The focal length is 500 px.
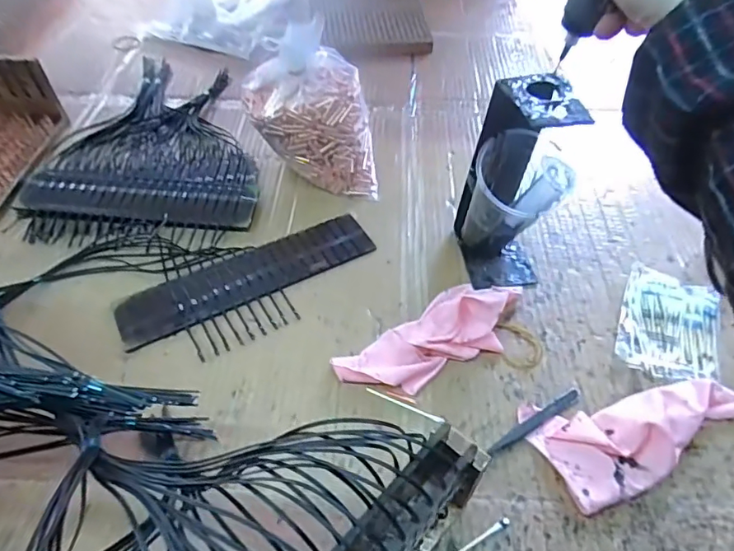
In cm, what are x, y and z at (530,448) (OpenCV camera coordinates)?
(13.6, 14.4, 40.5)

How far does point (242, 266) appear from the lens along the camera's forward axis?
53.5cm

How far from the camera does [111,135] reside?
690mm

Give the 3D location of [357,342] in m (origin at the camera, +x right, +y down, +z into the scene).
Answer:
(-0.009, 0.065, 0.481)

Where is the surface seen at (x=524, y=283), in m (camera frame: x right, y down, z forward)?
(0.167, 0.009, 0.520)

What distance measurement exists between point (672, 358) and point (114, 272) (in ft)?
1.849

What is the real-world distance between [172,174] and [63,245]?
14.7 cm

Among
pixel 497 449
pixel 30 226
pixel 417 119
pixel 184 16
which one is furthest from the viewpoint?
pixel 184 16

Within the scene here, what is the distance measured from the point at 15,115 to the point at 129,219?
0.270 meters

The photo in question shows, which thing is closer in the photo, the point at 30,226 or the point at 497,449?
the point at 497,449

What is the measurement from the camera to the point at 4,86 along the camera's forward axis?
665 mm

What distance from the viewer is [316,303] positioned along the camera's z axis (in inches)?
19.96

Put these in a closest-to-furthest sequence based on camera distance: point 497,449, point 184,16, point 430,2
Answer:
point 497,449 < point 184,16 < point 430,2

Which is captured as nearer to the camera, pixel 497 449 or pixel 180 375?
pixel 497 449

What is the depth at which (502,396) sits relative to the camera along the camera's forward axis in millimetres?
437

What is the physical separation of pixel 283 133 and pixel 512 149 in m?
0.245

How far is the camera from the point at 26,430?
0.327 metres

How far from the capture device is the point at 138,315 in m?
0.494

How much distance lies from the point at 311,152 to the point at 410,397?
0.295 meters

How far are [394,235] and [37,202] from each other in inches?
16.38

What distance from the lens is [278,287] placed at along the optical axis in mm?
515

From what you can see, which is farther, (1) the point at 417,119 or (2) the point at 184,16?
(2) the point at 184,16

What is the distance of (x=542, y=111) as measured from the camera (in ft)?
1.219
